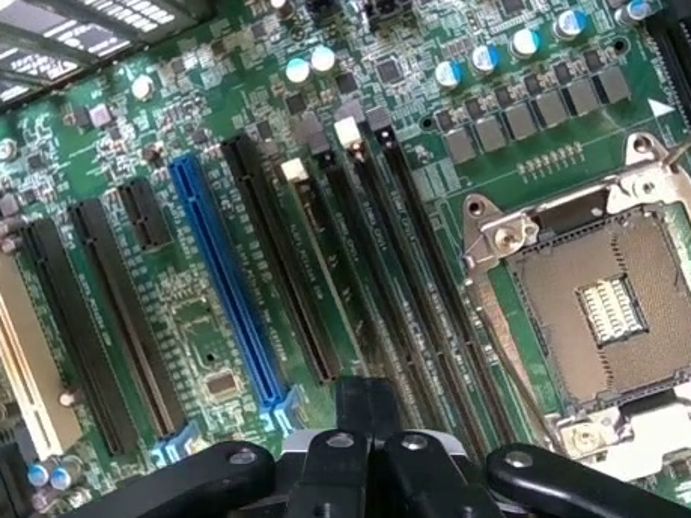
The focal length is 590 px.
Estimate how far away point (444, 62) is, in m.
0.192
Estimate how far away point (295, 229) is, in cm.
21.0
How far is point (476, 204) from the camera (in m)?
0.202
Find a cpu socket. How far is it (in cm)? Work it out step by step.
Pixel: (611, 301)
Edges: (564, 193), (674, 460)
Size in the image = sqrt((674 - 564)^2 + (460 - 193)^2) = 289 px
Real size: about 9.2 cm
Distance from the camera = focal length * real size / size in the image = 590 * 9.2 / 289 = 18.8 cm
